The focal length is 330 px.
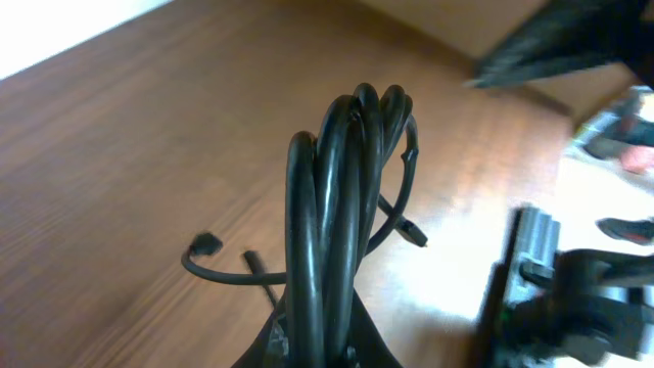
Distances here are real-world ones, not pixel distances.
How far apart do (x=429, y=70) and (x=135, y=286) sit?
64.1 centimetres

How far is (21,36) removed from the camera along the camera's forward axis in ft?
1.538

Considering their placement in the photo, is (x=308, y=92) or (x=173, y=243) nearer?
(x=173, y=243)

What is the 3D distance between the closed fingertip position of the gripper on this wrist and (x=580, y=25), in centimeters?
16.5

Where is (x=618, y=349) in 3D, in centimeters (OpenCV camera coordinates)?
(24.2, 13.7, 27.3)

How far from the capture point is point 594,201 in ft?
5.541

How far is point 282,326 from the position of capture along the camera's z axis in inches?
2.72

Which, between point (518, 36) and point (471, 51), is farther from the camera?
point (471, 51)

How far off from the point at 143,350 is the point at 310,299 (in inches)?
13.64

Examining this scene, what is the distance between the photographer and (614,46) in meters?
0.160

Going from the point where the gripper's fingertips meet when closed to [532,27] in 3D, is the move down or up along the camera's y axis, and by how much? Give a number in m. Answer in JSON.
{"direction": "up", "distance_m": 0.103}

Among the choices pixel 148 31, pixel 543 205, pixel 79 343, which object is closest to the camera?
pixel 79 343

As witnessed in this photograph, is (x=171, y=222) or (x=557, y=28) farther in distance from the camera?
(x=171, y=222)

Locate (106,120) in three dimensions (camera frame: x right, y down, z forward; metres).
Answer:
(-0.314, -0.092, 0.467)

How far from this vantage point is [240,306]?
0.367m

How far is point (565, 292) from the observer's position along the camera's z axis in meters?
0.297

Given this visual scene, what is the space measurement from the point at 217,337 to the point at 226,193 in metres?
0.177

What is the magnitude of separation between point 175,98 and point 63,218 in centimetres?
22.8

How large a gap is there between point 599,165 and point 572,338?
2.073 metres

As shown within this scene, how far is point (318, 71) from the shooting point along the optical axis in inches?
24.33

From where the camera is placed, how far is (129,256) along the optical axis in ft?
1.222

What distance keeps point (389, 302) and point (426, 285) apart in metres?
0.057

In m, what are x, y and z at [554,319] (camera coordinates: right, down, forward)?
(0.209, 0.124, 0.303)

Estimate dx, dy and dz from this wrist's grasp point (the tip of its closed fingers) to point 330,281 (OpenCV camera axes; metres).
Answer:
(0.002, -0.013, -0.023)

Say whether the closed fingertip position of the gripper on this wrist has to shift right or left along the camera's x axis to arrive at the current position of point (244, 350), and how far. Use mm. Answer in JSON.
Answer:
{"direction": "left", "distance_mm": 85}

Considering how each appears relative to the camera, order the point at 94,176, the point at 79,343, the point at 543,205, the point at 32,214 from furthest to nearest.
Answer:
1. the point at 543,205
2. the point at 94,176
3. the point at 32,214
4. the point at 79,343

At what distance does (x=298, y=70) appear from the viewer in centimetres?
60.7
